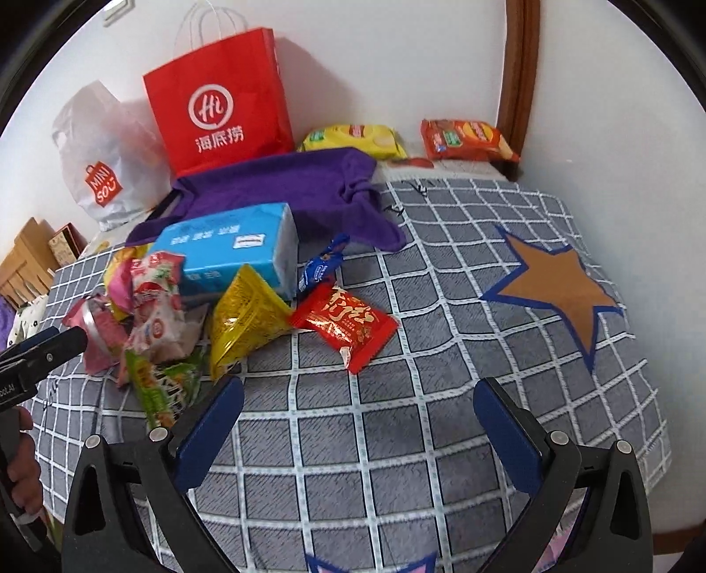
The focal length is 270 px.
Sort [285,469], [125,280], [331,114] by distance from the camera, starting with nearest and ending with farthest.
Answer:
[285,469], [125,280], [331,114]

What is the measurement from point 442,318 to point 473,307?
0.032 m

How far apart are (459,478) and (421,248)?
204 millimetres

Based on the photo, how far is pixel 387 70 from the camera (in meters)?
0.381

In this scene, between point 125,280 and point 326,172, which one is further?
point 326,172

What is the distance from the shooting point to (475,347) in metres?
0.190

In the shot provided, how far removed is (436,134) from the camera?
16.99 inches

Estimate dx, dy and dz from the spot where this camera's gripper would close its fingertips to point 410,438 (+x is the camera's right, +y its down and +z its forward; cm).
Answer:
(3.2, 5.2, 2.6)

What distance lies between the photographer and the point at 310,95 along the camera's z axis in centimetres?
41.2

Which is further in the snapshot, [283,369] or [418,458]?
[283,369]

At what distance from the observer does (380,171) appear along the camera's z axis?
0.397m

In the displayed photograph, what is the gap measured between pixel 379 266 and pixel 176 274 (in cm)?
18.6

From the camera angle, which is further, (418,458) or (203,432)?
(418,458)

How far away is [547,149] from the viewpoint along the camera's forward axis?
14.85 inches

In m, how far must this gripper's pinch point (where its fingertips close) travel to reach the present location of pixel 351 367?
0.060

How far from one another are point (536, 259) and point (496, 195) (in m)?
0.142

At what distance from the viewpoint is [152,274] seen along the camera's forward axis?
17.9 cm

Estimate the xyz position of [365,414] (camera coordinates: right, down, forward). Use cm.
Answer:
(0.4, 7.5, 16.6)

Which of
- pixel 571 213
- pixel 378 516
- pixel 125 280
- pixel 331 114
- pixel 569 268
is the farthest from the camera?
pixel 331 114

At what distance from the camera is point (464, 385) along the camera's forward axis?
16.9 centimetres

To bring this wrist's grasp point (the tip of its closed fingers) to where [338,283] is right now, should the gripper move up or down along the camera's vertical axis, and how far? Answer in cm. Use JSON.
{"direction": "up", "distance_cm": 5.2}

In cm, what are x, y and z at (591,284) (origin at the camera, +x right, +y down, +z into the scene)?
(26.3, -1.9, 22.2)

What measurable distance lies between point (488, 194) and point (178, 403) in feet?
1.431

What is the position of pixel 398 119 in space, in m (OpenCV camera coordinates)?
(0.082, -0.374, 0.468)

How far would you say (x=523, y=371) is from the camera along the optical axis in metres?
0.173

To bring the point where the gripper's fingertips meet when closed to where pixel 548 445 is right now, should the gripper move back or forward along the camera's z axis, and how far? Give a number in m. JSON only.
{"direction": "back", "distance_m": 0.072}

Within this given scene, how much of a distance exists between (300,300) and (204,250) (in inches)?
3.79
